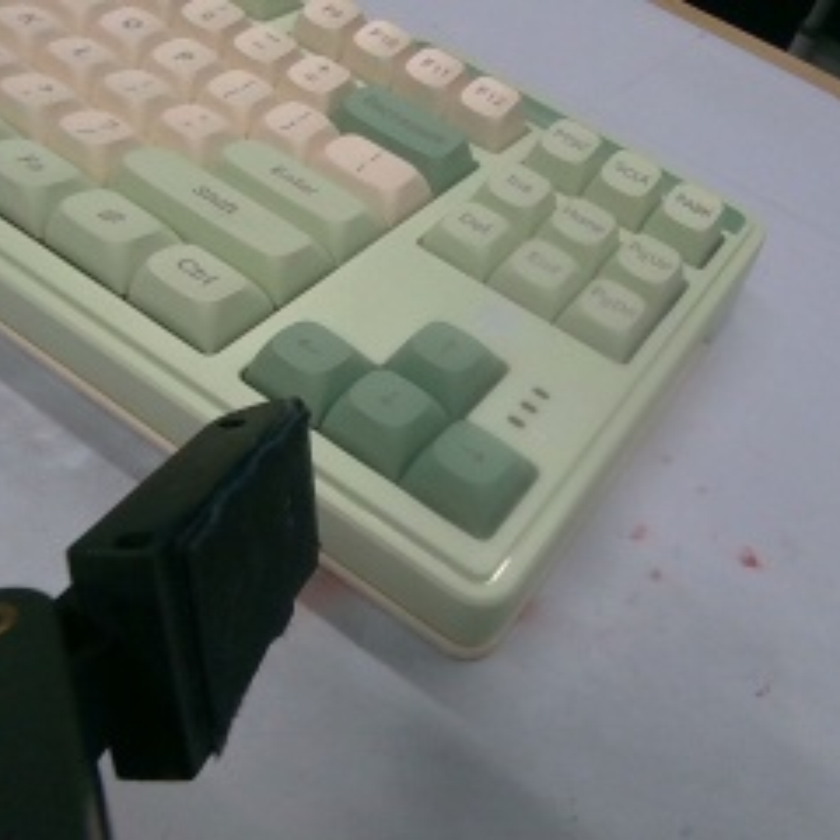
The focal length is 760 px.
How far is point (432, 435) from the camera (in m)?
0.145
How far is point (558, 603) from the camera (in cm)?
15.8
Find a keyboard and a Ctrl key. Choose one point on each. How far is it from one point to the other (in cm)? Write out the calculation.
Keyboard: pixel (243, 197), depth ≈ 16.9 cm
Ctrl key: pixel (194, 292), depth ≈ 14.7 cm
Offset in the image plane ≈ 2.5 cm
Depth offset = 16.9 - 14.7 = 2.2 cm
Total distance = sqrt(offset in the image plane^2 + depth offset^2) = sqrt(2.5^2 + 2.2^2) = 3.3 cm
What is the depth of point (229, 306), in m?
0.149
